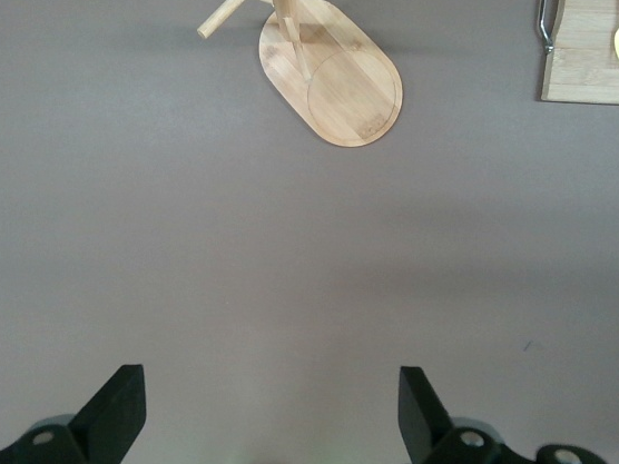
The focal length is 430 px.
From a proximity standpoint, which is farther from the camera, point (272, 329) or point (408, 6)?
point (272, 329)

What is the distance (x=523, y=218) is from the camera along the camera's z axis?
62.8 centimetres

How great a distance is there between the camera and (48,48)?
0.59 m

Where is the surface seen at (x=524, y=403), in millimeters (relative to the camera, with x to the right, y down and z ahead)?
(337, 269, 682)

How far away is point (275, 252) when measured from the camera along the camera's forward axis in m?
0.64

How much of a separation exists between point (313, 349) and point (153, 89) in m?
0.45

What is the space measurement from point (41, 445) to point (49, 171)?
623mm

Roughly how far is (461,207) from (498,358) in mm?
245

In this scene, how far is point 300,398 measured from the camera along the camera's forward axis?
2.241ft

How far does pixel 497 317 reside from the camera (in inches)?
25.81

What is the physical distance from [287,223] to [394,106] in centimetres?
22.1

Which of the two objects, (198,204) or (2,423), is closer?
(198,204)

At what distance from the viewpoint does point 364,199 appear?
24.54 inches

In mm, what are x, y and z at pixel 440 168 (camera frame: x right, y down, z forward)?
(185, -90, 615)

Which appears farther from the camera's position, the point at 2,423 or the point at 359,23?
the point at 2,423

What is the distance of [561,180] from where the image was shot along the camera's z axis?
2.025ft

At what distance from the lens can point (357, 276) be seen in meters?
0.65

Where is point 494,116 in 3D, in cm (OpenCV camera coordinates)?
(25.7, -16.1, 60.1)

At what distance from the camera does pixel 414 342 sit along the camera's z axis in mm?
664

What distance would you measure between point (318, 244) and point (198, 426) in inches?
14.15

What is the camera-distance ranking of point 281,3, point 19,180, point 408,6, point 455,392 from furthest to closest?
point 455,392
point 19,180
point 408,6
point 281,3

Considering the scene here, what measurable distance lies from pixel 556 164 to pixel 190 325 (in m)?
0.58

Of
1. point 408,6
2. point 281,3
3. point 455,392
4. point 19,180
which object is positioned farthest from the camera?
point 455,392
